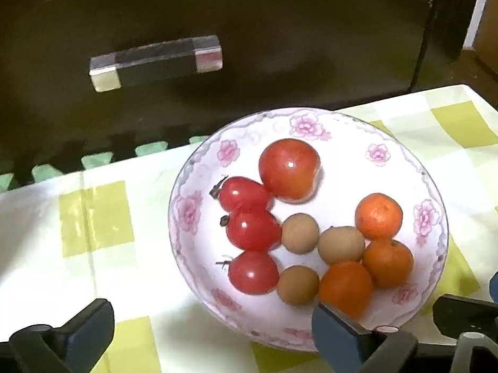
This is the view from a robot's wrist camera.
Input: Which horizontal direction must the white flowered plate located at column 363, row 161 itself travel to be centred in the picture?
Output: left
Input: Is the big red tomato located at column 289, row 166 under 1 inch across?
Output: no
